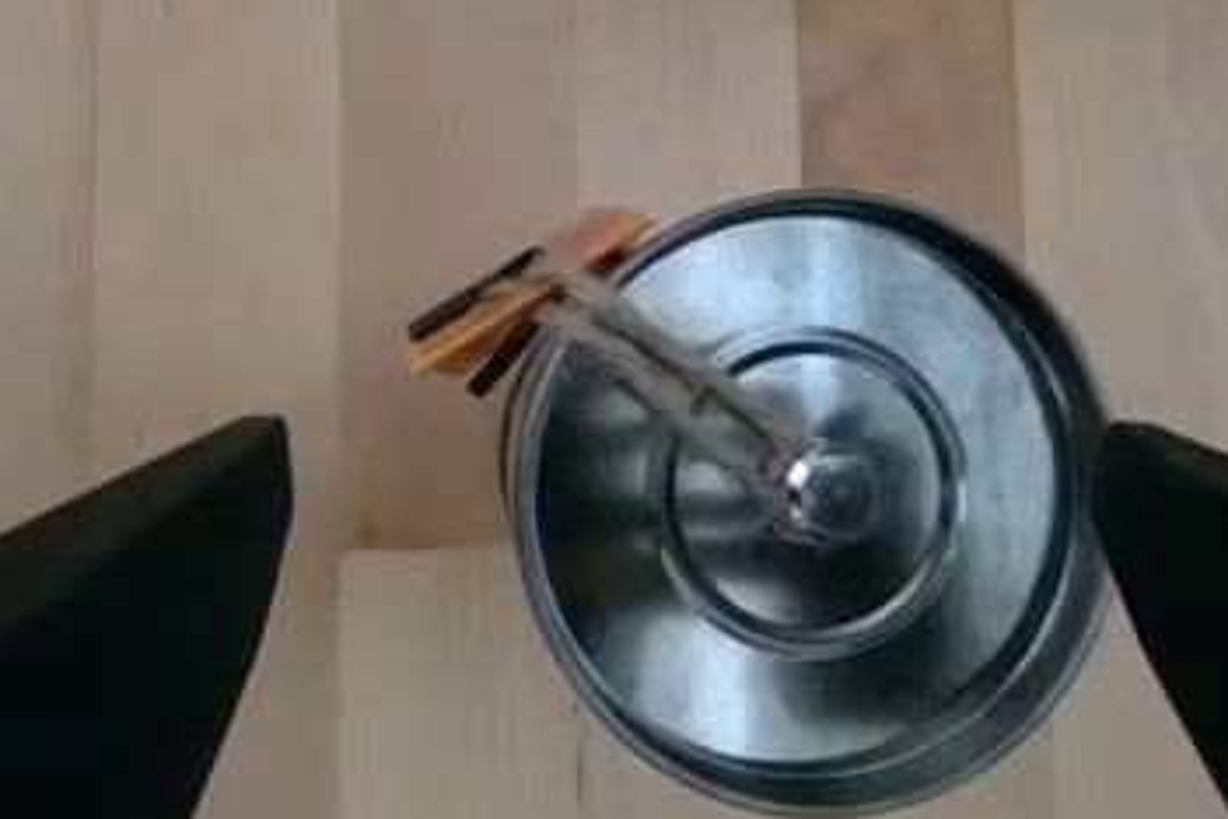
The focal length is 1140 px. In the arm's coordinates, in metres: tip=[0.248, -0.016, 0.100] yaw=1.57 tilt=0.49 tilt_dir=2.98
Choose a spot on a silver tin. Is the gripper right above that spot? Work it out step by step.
Silver tin: at (827, 673)
Spot straight below the gripper: (680, 464)
Error right in the image: about 0.017 m
Error up in the image: about -0.023 m
Image right, in the arm's axes = (cos(yaw), sin(yaw)) = (cos(1.57), sin(1.57)) = (0.001, 1.000)
Image up, in the arm's axes = (-sin(yaw), cos(yaw)) = (-1.000, 0.001)
Move = error right * image right + error up * image up = 0.017 * (0.001, 1.000) + (-0.023) * (-1.000, 0.001) = (0.023, 0.017) m
Target = tip + move = (0.248, -0.016) + (0.023, 0.017) = (0.271, 0.001) m
Length of the move = sqrt(0.023^2 + 0.017^2) = 0.029 m
Lined up (within 0.02 m)? 0.029 >= 0.02, so no
